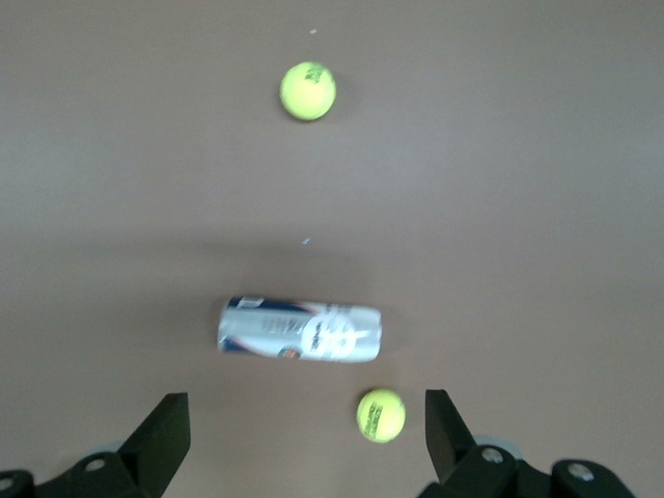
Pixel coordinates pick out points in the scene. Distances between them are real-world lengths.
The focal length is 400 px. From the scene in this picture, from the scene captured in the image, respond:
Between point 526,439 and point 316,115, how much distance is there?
59.4 cm

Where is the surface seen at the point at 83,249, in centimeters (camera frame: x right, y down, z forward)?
(-35.5, -0.2, 56.4)

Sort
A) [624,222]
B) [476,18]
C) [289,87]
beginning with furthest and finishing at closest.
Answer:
[624,222] → [476,18] → [289,87]

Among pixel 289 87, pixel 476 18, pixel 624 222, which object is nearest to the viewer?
pixel 289 87

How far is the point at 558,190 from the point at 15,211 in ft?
2.526

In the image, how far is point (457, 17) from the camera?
538mm

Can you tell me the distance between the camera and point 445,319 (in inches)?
23.71

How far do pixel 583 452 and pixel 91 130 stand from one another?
0.891 meters

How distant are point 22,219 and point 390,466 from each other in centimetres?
65.7

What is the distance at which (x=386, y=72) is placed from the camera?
0.545 meters

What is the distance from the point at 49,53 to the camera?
523 millimetres

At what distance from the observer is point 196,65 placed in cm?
53.4

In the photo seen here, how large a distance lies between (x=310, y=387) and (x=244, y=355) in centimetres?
11.2

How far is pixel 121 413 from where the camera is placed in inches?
23.75

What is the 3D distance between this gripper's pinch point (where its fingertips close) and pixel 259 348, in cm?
37.6

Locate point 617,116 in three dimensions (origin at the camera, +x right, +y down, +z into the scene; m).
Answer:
(0.404, -0.191, 0.567)

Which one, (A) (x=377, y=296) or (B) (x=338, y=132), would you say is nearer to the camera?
(B) (x=338, y=132)

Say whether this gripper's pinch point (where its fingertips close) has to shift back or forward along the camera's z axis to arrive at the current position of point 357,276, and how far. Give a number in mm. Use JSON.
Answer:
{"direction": "forward", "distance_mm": 424}

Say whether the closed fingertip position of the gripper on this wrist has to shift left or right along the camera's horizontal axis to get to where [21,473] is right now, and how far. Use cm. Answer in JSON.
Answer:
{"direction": "left", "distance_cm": 6.7}

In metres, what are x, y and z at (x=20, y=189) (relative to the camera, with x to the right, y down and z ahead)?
(-0.433, -0.084, 0.547)

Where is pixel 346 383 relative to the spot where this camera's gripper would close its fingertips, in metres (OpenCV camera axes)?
(0.028, 0.143, 0.448)

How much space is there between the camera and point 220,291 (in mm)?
582

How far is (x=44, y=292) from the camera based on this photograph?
1.870 feet

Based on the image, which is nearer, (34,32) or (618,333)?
(34,32)

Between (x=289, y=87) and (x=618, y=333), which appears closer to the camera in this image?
(x=289, y=87)

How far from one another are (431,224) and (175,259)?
0.369 m

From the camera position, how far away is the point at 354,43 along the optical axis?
538mm
